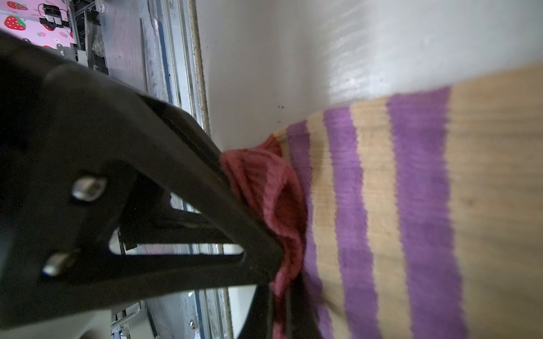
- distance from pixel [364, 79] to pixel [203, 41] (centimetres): 12.6
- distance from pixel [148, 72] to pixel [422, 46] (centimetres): 27.6
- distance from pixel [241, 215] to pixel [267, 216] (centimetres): 1.1
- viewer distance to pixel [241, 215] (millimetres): 69
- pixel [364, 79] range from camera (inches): 2.5
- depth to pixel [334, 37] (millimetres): 69
